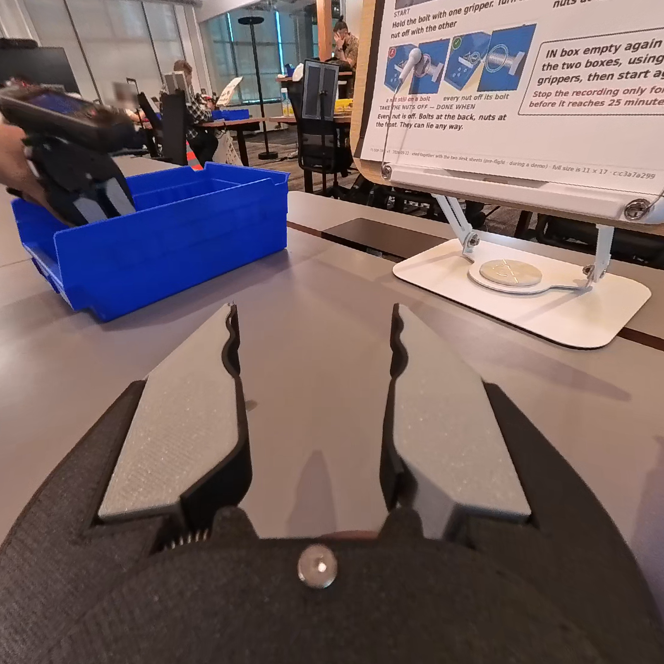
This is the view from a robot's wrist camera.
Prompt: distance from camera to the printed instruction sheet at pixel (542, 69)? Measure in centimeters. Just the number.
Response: 23.3

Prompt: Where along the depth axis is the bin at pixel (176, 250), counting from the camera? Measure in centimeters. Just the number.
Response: 36.9

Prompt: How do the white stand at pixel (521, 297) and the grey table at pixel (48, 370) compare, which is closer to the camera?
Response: grey table

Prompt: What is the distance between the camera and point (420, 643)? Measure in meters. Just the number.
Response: 0.042

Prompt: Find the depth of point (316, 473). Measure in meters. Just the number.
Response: 0.202

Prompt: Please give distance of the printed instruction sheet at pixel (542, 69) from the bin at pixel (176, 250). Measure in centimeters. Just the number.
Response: 35.4

